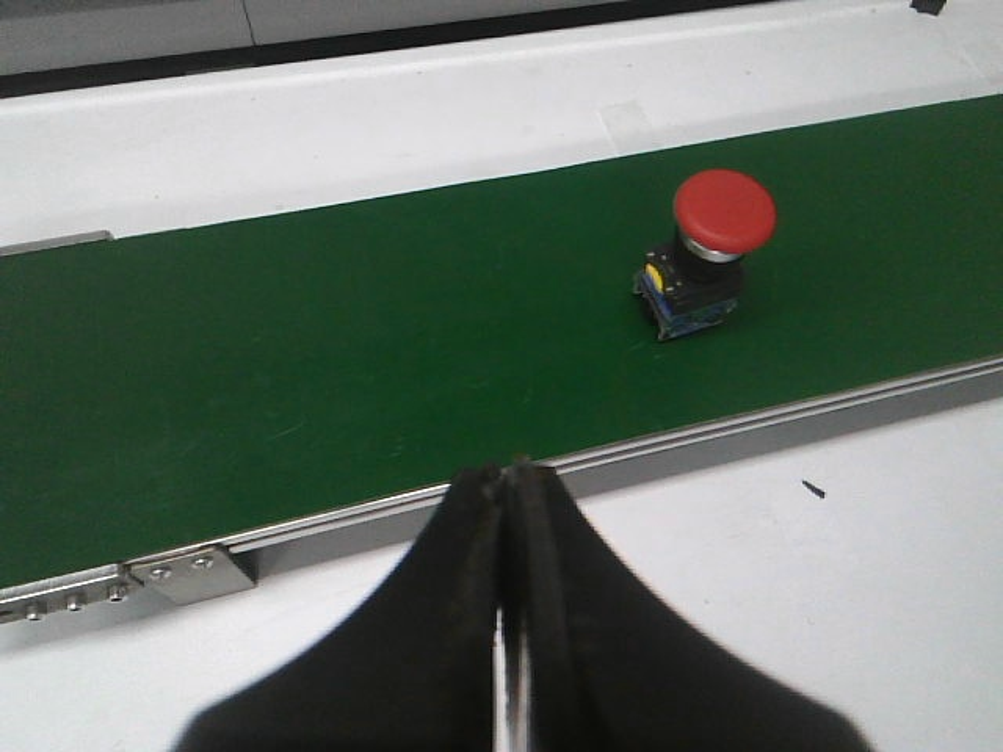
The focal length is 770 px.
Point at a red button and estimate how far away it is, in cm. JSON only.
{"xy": [726, 210], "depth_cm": 28.1}
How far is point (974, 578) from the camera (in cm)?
37.1
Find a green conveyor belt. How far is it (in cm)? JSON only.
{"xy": [207, 383], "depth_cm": 32.0}
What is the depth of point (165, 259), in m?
0.347
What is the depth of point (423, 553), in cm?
9.0
